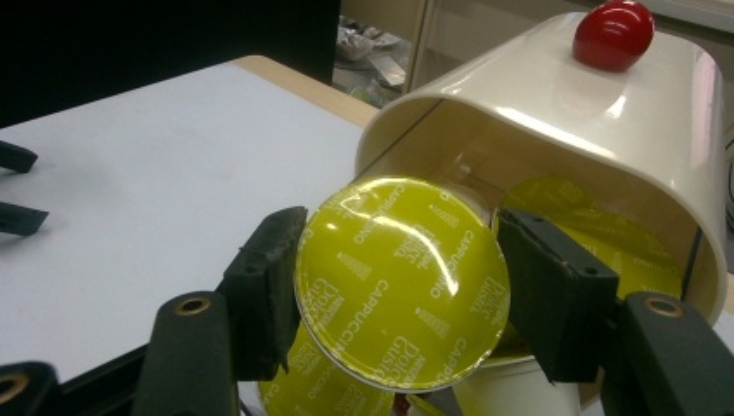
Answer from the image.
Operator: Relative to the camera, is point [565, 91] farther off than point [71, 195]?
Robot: no
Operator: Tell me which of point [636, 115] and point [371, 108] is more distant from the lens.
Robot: point [371, 108]
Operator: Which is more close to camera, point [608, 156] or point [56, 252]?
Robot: point [608, 156]
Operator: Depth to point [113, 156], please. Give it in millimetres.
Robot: 397mm
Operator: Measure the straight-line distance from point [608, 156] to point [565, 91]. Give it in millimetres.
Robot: 40mm
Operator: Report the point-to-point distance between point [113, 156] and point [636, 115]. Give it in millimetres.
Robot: 451mm
